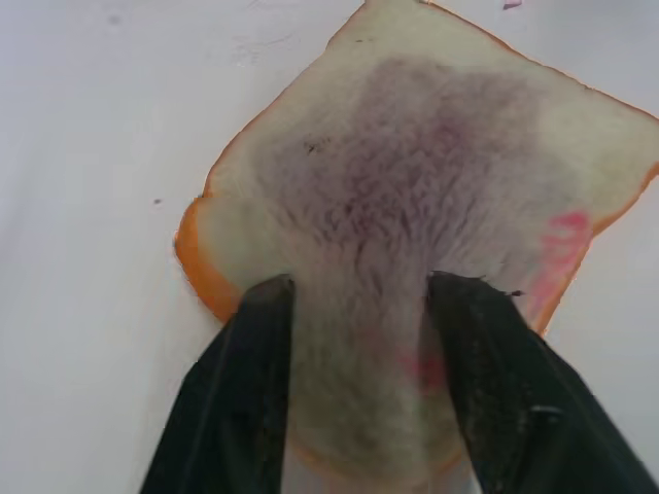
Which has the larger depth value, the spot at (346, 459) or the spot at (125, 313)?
The spot at (125, 313).
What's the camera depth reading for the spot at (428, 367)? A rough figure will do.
93 millimeters.
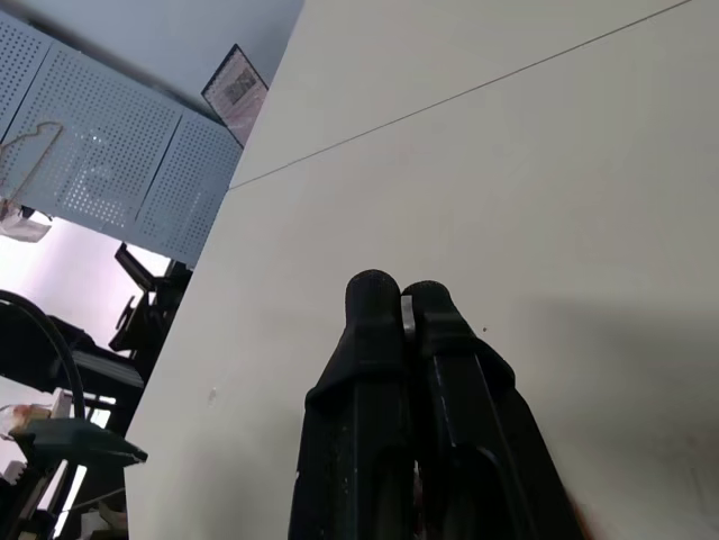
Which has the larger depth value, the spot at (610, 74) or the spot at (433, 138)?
The spot at (433, 138).
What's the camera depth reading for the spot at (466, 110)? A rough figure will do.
219 millimeters.
